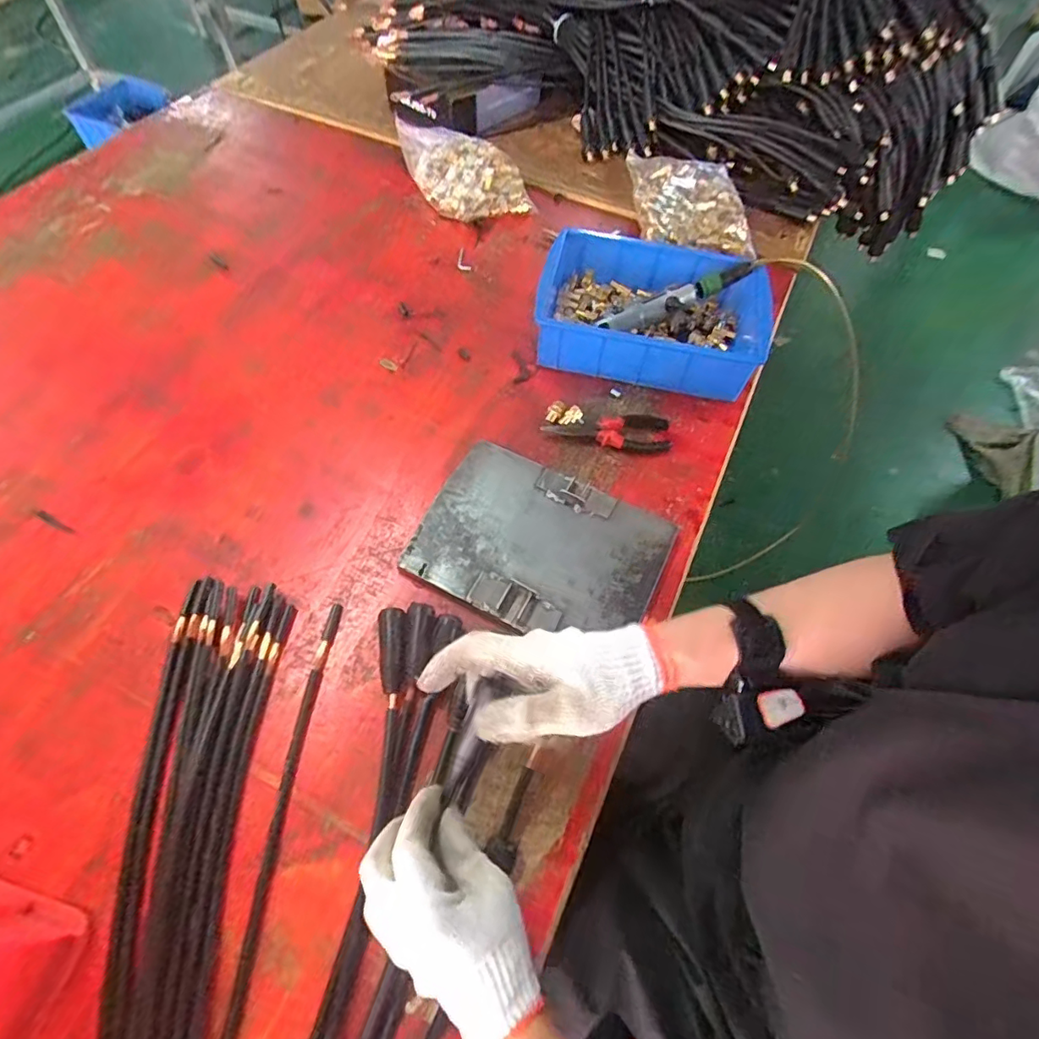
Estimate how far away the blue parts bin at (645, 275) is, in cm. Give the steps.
Edges: (535, 291), (772, 338)
Physical span: about 33.4 cm
Span in the image = sqrt((772 - 535)^2 + (338 - 291)^2) = 242 px
Focal length: about 550 px
Depth = focal length * physical span / span in the image = 550 * 33.4 / 242 = 75.9 cm
